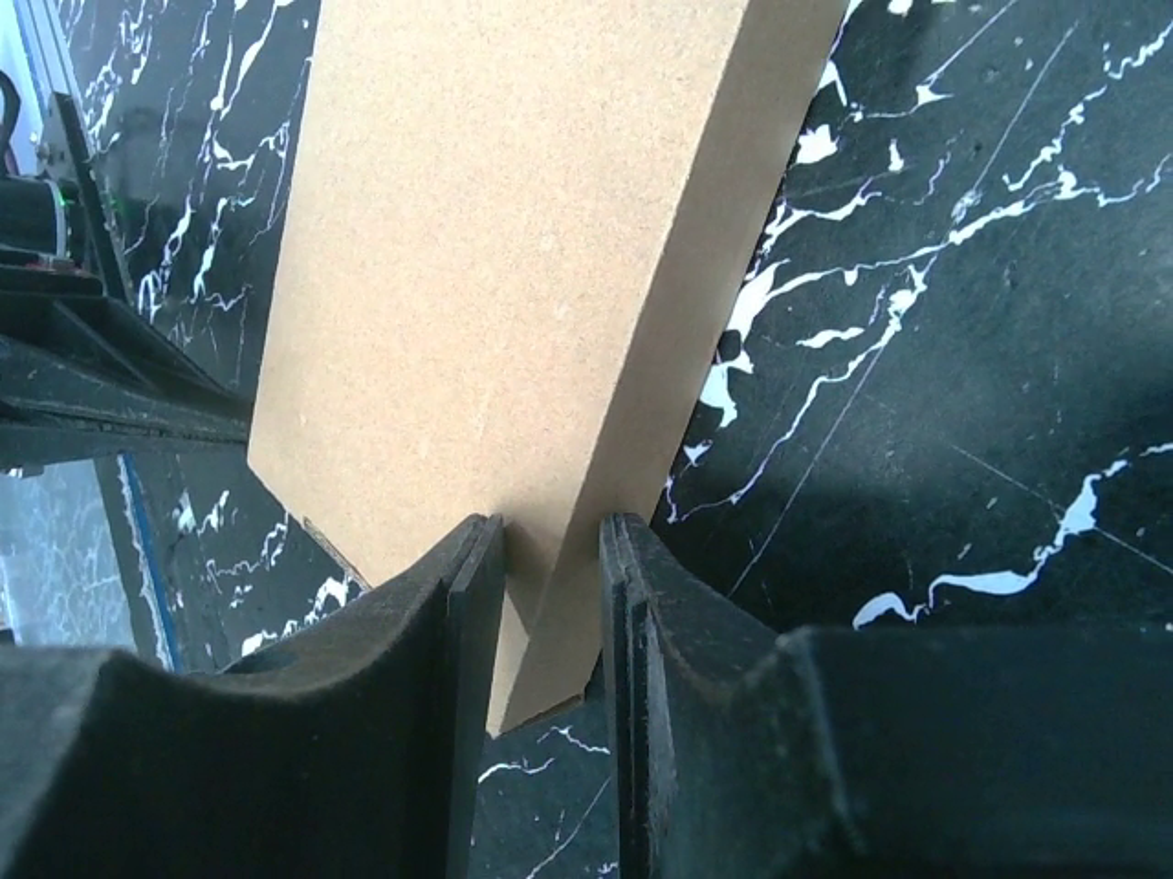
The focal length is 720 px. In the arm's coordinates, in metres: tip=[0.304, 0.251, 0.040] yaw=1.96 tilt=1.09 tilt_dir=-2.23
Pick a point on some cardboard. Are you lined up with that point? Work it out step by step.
Cardboard: at (536, 184)
Spot straight below the gripper: (548, 527)
Offset right in the image: about 0.007 m
Offset up in the image: about 0.066 m
Image right, in the arm's axes = (cos(yaw), sin(yaw)) = (cos(1.96), sin(1.96)) = (-0.379, 0.925)
Image up, in the arm's axes = (-sin(yaw), cos(yaw)) = (-0.925, -0.379)
Move = offset right * image right + offset up * image up = 0.007 * (-0.379, 0.925) + 0.066 * (-0.925, -0.379) = (-0.064, -0.019) m
Goal = tip + move = (0.304, 0.251) + (-0.064, -0.019) = (0.240, 0.232) m
Distance to move = sqrt((-0.064)^2 + (-0.019)^2) = 0.067 m
Lined up (within 0.02 m)? 0.067 >= 0.02, so no
